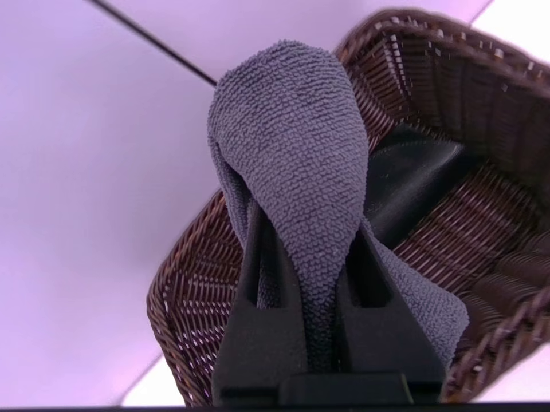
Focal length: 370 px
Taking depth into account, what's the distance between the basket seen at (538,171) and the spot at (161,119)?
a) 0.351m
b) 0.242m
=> b) 0.242m
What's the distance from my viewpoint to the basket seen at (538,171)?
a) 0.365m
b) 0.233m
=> b) 0.233m
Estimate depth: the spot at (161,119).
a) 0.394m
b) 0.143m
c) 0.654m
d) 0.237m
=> d) 0.237m
